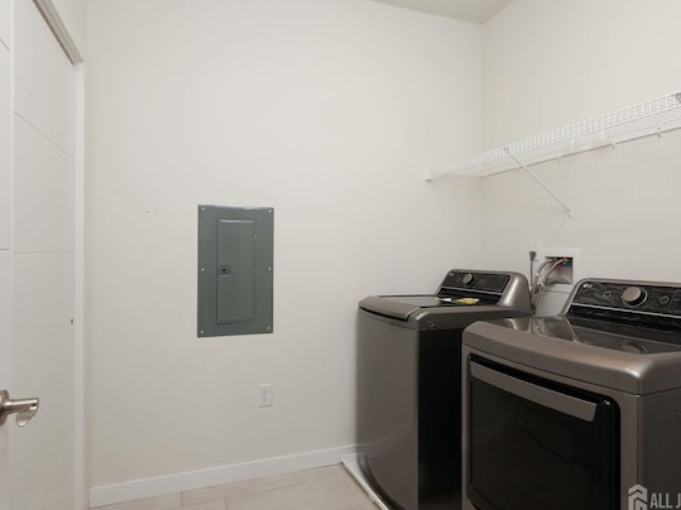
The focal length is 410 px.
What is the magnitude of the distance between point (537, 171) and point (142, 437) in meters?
2.37

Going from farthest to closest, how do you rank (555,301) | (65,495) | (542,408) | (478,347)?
(555,301), (65,495), (478,347), (542,408)

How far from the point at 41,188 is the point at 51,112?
30 cm

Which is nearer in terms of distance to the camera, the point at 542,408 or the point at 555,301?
the point at 542,408

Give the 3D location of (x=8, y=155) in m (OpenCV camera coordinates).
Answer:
(-0.74, -0.22, 0.95)

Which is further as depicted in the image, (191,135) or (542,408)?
(191,135)

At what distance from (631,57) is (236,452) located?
2.53 metres

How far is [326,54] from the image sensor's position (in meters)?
2.24

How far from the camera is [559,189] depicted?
77.2 inches

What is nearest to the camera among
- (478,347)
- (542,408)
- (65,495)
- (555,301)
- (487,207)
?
(542,408)

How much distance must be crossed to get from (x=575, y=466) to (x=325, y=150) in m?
1.79

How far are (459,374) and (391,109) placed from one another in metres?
1.53

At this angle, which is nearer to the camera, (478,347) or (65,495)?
(478,347)

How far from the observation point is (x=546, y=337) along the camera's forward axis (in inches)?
43.3

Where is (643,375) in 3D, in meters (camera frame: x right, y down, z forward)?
(0.65, 0.26, 0.84)

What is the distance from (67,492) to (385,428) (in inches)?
52.0

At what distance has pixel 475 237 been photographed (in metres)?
2.54

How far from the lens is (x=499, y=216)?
7.84 feet

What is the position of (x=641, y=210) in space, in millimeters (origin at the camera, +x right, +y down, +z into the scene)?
(1197, -178, 1568)

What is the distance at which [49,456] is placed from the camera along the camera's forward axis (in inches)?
56.8

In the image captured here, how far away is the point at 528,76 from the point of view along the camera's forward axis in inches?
84.9

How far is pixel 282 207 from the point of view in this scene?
85.1 inches

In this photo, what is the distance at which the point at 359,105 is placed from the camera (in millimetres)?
2301
